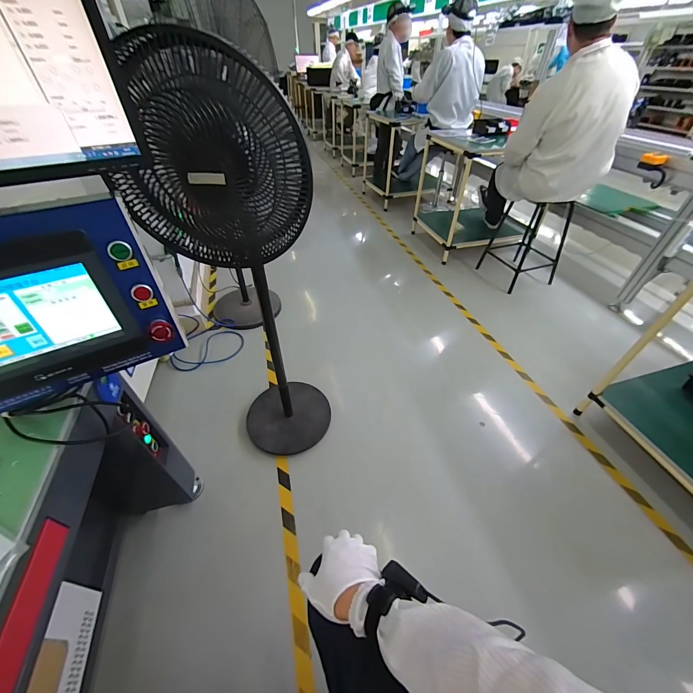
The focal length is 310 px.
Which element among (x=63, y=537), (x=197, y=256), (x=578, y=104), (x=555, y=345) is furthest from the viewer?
(x=555, y=345)

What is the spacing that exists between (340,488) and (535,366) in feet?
4.668

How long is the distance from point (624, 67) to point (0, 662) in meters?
2.297

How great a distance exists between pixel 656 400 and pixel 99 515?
6.783 ft

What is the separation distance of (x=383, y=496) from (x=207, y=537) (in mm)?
637

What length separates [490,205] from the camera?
227.3 cm

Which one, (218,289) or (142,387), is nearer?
(142,387)

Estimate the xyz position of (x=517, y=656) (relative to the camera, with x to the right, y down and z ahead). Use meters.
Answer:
(0.167, 0.303, 0.300)

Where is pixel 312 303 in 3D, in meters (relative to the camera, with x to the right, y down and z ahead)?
(-0.210, -0.268, 1.892)

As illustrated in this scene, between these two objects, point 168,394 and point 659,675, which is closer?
point 659,675

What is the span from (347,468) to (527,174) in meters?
1.735

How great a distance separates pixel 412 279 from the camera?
7.556ft

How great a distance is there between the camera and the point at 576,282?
2.013 m

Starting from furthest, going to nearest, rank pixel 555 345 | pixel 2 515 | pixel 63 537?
pixel 555 345, pixel 63 537, pixel 2 515

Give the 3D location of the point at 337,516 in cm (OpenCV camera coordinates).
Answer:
(-3.3, 60.7, 109.7)

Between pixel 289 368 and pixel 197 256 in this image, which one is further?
pixel 289 368

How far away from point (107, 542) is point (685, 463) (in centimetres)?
191.3

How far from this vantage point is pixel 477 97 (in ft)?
7.242

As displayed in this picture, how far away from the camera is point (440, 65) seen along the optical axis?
2112 mm

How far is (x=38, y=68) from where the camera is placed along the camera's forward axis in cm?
33.2

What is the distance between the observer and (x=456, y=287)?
2374mm

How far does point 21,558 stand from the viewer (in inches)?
16.21

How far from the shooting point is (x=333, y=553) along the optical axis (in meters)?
0.521
